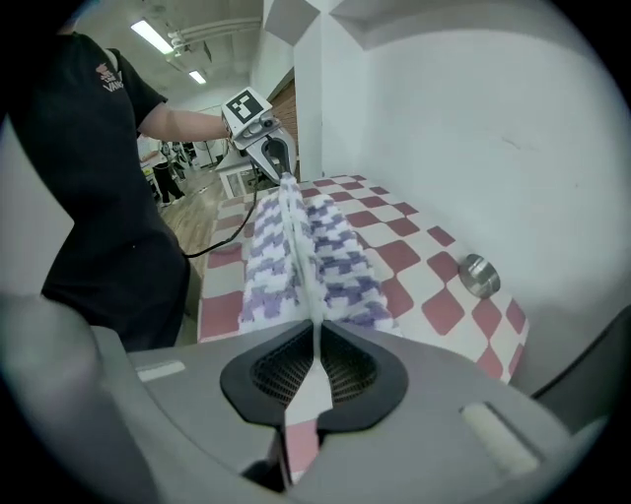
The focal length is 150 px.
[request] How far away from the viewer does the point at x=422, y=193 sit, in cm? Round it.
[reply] About 41 cm.
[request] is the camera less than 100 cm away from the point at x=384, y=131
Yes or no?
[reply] Yes.
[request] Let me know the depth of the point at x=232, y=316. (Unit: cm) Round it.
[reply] About 21 cm.
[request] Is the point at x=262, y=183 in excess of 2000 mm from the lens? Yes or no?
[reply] Yes.
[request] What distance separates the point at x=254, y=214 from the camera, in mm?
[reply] About 415 mm.
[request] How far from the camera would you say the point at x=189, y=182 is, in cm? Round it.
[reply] About 378 cm.
